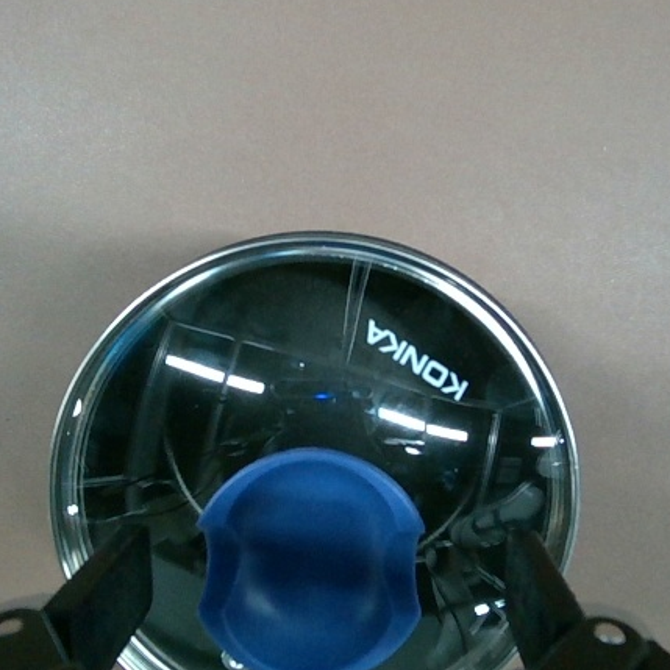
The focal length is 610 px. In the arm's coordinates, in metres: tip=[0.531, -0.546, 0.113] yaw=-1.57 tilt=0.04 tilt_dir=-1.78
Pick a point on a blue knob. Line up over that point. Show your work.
Blue knob: at (311, 566)
Going straight down, the gripper lands at: (329, 565)
Gap right in the picture ≈ -0.004 m
Gap up in the picture ≈ 0.007 m
Picture right, in the arm's axes = (cos(yaw), sin(yaw)) = (cos(-1.57), sin(-1.57)) = (0.001, -1.000)
Picture up, in the arm's axes = (-sin(yaw), cos(yaw)) = (1.000, 0.001)
Move = gap right × picture right + gap up × picture up = -0.004 × (0.001, -1.000) + 0.007 × (1.000, 0.001) = (0.007, 0.004) m
Target = tip + move = (0.531, -0.546) + (0.007, 0.004) = (0.538, -0.542) m
Distance to move = √(0.007² + 0.004²) = 0.008 m
Lined up to begin with (within 0.02 m)? 0.008 < 0.02, so yes
